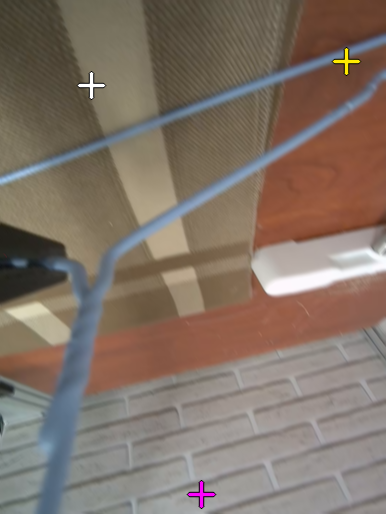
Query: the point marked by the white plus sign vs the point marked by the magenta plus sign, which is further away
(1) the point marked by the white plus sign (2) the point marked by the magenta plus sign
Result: (2)
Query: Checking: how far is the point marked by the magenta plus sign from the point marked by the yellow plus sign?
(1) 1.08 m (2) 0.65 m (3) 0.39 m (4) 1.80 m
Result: (2)
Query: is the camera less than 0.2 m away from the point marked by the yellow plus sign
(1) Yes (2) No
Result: (1)
